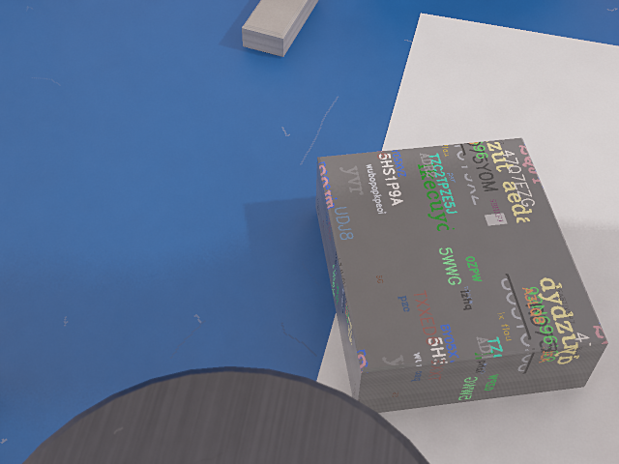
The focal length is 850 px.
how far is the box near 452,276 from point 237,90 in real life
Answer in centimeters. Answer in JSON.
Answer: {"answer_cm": 13.8}
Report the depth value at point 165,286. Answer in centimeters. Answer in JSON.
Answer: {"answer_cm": 28.8}
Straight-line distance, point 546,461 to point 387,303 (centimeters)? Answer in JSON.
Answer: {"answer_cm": 6.6}
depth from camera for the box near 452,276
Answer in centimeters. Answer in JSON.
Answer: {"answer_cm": 25.7}
